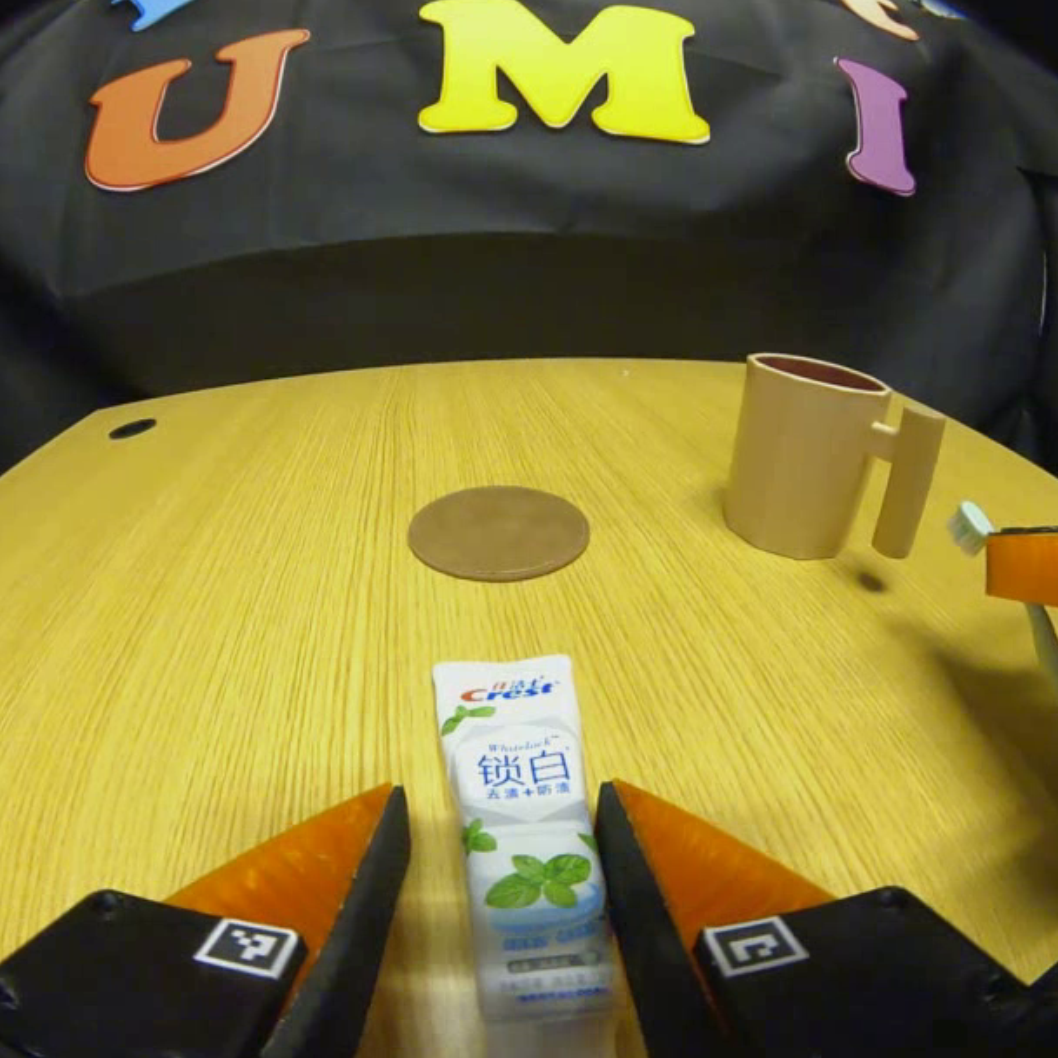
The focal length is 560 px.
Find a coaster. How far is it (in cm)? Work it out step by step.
Pixel: (498, 531)
Opposite edges: (408, 534), (590, 534)
Size in pixels = 590 - 408 = 182 px
Physical size ≈ 9.4 cm
Distance from the camera = focal length × physical size / size in pixels = 560 × 9.4 / 182 = 28.9 cm
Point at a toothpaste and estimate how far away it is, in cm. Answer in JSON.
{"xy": [524, 850], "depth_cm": 12.6}
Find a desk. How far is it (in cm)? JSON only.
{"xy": [133, 665], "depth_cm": 19.8}
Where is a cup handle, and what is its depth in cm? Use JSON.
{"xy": [907, 481], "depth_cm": 19.7}
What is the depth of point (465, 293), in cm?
55.1
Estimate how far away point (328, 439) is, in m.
0.414
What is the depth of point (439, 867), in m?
0.136
